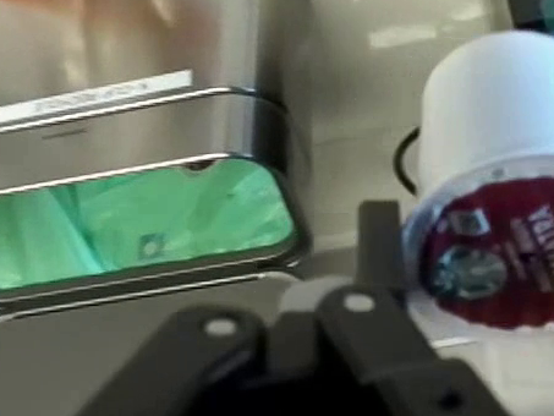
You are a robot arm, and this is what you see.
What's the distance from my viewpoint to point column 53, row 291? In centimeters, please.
57.9 cm.
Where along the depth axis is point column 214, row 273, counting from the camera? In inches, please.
21.9 in.
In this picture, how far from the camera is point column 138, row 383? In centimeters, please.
10.9 cm.
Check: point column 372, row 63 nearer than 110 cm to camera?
Yes.
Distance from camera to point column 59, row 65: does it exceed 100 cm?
No.
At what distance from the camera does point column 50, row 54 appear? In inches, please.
21.9 in.
